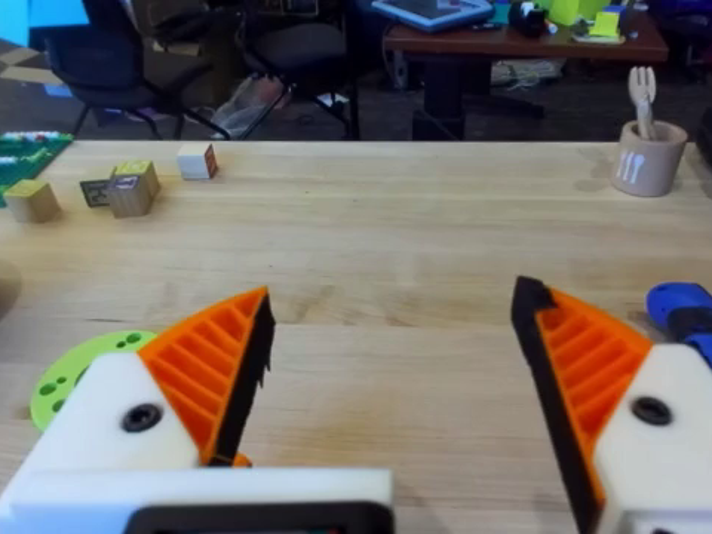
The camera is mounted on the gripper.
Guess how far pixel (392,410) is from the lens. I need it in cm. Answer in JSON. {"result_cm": 34.1}
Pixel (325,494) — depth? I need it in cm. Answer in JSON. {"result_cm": 9.2}
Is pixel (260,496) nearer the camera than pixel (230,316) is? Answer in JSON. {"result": true}
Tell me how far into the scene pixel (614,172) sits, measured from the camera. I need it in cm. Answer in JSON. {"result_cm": 51.8}
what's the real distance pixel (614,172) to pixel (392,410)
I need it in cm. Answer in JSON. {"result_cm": 34.3}
